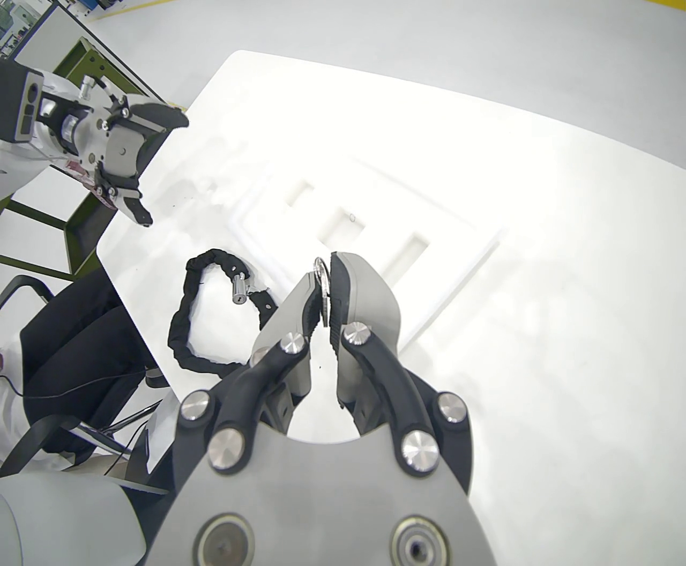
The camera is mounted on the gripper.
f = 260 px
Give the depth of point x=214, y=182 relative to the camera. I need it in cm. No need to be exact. Estimated at 50 cm.
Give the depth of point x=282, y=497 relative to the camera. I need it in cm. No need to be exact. Estimated at 5 cm.
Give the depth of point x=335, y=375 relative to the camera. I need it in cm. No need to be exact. Estimated at 31 cm.
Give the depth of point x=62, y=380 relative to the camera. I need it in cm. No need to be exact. Estimated at 58 cm.
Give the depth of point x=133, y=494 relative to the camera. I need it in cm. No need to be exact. Estimated at 51 cm.
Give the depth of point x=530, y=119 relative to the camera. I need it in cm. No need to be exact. Estimated at 29 cm.
